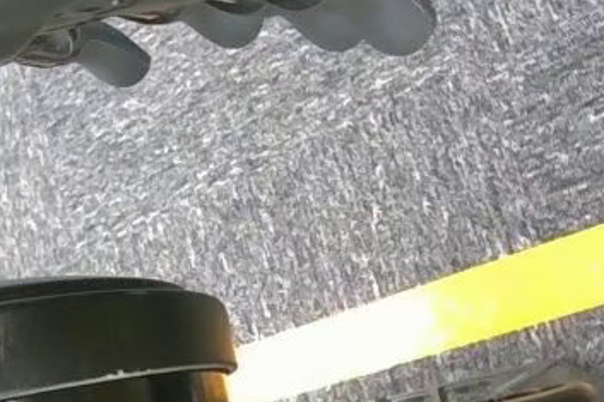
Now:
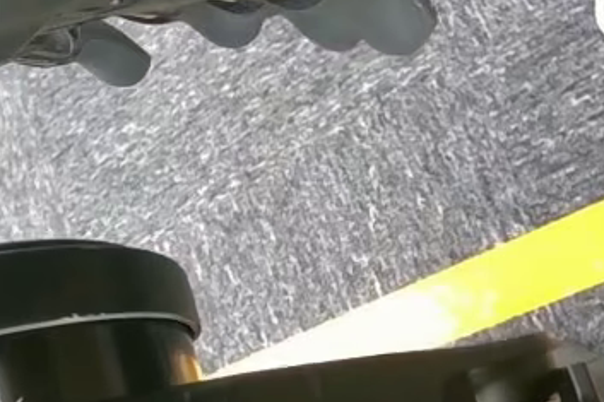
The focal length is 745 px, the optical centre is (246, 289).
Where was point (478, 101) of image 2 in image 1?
[493, 108]
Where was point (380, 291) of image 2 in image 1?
[378, 293]
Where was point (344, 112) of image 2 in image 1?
[355, 107]
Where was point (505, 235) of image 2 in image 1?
[510, 247]
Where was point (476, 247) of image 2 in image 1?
[479, 256]
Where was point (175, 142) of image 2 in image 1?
[176, 123]
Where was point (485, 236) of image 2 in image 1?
[489, 247]
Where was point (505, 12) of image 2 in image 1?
[529, 19]
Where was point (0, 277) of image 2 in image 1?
[40, 324]
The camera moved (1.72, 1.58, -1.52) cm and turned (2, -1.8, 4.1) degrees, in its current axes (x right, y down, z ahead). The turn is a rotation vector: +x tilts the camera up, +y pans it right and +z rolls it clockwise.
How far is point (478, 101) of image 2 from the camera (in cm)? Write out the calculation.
Same point in image 1: (493, 108)
Lens distortion: small
With the camera's turn undone = (493, 108) rotated by (-2, 1.8, -4.1) degrees = (504, 116)
Disparity in x = 504 − 478 = 26 px
Pixels from centre = 504 − 246 = 258 px
Depth = (focal length × move right − pixels from centre × move ahead) / disparity = (745 × 1.72 − 258 × (-1.52)) / 26 = (1281.4 − (-392.16)) / 26 = 1673.56 / 26 = 64.4 cm
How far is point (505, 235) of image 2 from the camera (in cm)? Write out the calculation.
Same point in image 1: (510, 247)
Lens distortion: small
With the camera's turn undone = (510, 247) rotated by (-2, 1.8, -4.1) degrees = (533, 253)
Disparity in x = 533 − 505 = 28 px
Pixels from centre = 533 − 246 = 287 px
Depth = (focal length × move right − pixels from centre × move ahead) / disparity = (745 × 1.72 − 287 × (-1.52)) / 28 = (1281.4 − (-436.24)) / 28 = 1717.64 / 28 = 61.3 cm
